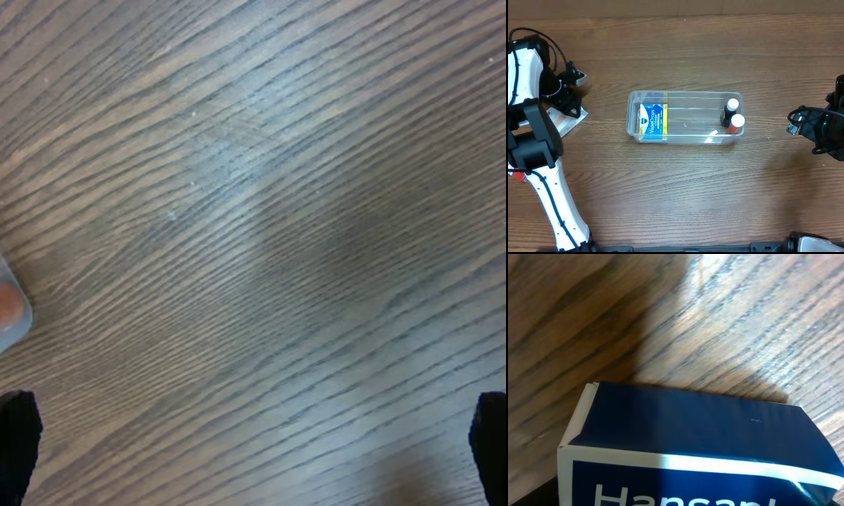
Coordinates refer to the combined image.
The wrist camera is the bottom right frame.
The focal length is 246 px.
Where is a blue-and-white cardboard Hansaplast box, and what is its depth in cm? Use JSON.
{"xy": [699, 450], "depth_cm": 5.8}
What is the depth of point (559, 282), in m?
0.065
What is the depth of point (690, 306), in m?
0.074
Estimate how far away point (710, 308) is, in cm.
7.5
